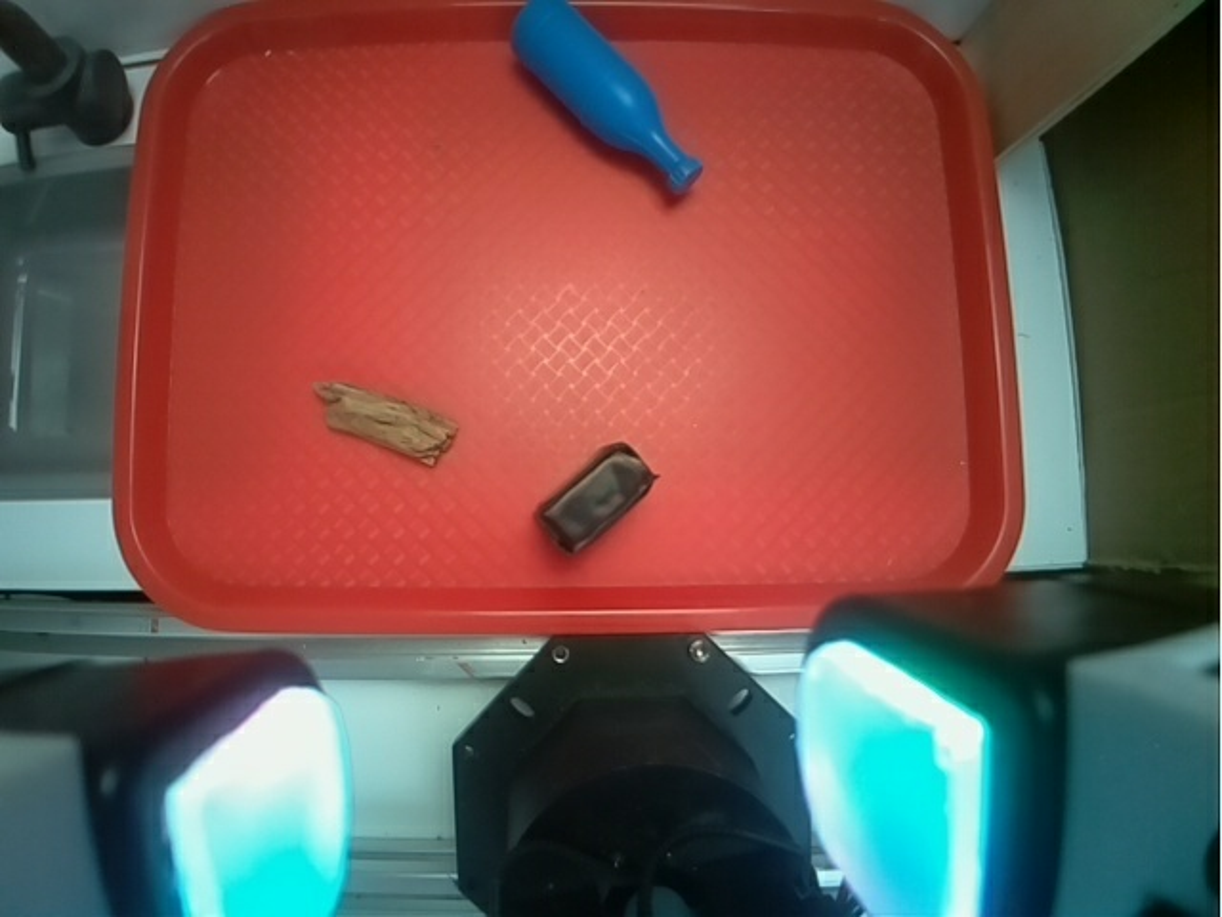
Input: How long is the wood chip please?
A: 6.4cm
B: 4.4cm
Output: A: 6.4cm
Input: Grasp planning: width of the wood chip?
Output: 2.1cm
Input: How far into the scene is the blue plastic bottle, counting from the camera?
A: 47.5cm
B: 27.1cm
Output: B: 27.1cm
